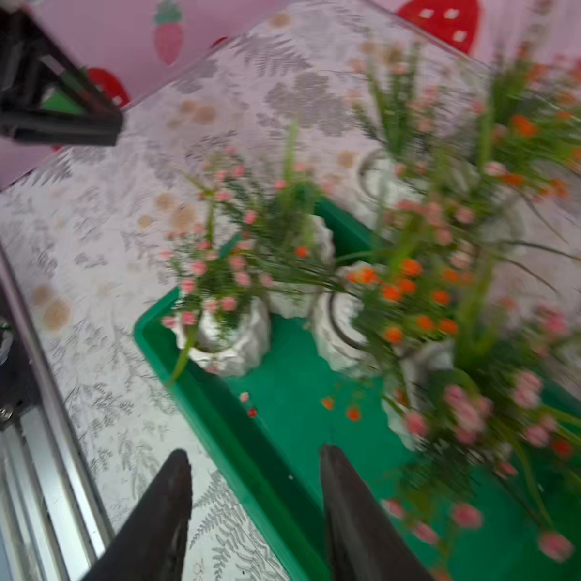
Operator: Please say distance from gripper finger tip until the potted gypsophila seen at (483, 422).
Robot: About 203 mm.
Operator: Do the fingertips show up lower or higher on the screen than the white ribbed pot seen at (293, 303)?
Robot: Lower.
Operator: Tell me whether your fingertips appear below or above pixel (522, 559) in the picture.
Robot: Above.
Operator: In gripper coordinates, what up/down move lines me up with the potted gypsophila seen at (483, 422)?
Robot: Down 88 mm.
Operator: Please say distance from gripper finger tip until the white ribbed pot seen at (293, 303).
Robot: About 254 mm.
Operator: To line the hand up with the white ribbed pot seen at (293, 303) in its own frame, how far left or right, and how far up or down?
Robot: Right 39 mm, down 82 mm.
